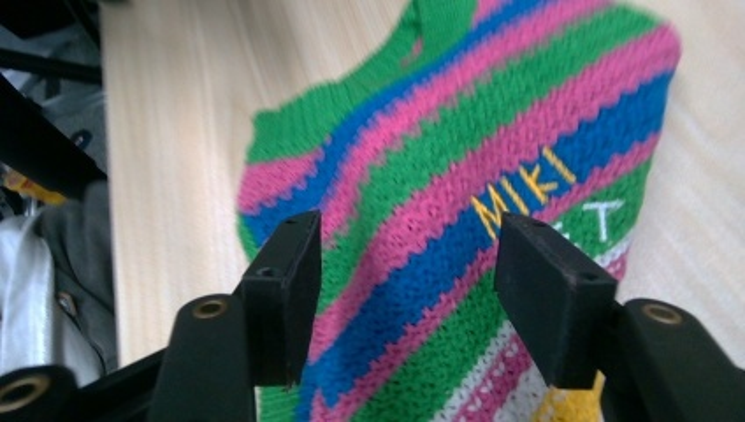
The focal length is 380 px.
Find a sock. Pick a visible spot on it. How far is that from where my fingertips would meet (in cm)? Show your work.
Where the fingertips would meet: pixel (402, 233), depth ≈ 11.2 cm
Sock: pixel (515, 127), depth ≈ 13.1 cm
Forward = object depth − fingertip depth = 13.1 − 11.2 = 1.9 cm
Right of the fingertips ≈ 4.0 cm
Down from the fingertips ≈ -3.5 cm
Distance = √(forward² + right² + down²) = √(1.9² + 4.0² + (-3.5)²) = 5.6 cm
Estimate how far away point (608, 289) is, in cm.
6.4
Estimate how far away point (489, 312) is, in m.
0.101
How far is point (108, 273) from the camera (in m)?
0.277
